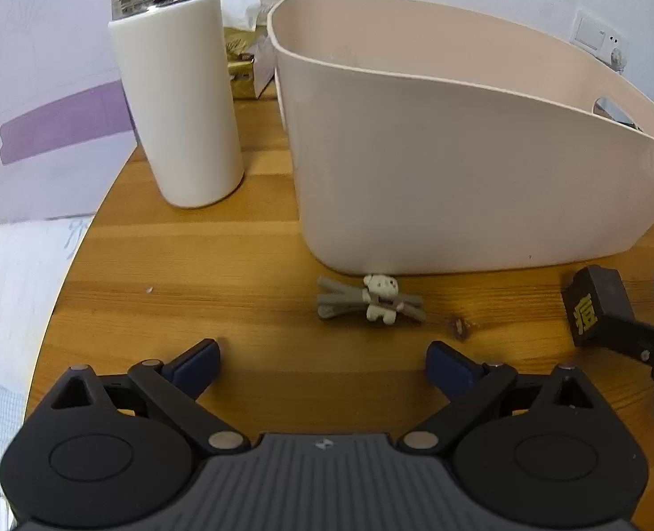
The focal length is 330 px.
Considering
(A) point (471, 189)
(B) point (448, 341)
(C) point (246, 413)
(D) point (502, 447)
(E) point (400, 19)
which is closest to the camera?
(D) point (502, 447)

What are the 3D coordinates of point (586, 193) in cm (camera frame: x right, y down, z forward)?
(12.0, -3.3, 11.6)

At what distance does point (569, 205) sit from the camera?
4.88 inches

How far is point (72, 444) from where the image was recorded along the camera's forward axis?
0.046 meters

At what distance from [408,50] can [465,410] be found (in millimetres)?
273

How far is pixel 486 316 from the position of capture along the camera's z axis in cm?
16.6

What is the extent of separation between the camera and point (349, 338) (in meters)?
0.159

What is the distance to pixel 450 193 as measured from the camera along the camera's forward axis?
0.118 metres

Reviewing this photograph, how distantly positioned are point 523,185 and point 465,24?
20.5 centimetres

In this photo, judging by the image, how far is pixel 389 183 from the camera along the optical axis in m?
0.114

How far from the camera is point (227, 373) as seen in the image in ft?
0.483

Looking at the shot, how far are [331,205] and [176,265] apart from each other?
10.8 cm

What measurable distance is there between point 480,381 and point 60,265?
67.1 centimetres

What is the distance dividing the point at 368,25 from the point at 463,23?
8.5cm

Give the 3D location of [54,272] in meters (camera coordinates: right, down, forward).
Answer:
(-0.513, 0.013, 0.467)

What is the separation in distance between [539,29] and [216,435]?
692 millimetres

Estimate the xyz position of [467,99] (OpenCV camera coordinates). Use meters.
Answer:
(0.041, -0.048, 0.082)

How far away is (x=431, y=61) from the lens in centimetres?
24.0

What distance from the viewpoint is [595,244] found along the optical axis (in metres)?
0.160

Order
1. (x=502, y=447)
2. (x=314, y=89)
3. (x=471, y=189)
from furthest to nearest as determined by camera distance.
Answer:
(x=471, y=189) > (x=314, y=89) > (x=502, y=447)

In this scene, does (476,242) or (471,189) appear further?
(476,242)

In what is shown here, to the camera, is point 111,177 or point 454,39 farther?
point 111,177

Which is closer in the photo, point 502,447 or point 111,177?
point 502,447
